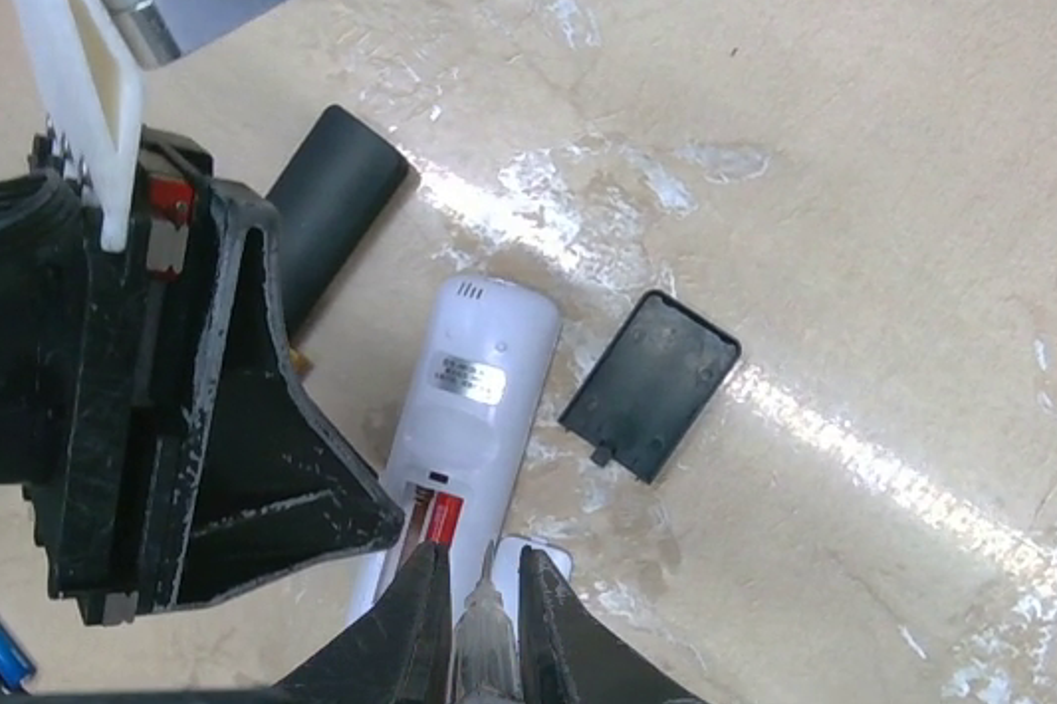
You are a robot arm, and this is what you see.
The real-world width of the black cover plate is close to 38 millimetres.
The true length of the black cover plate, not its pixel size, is 60 millimetres.
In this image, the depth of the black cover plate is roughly 265 millimetres.
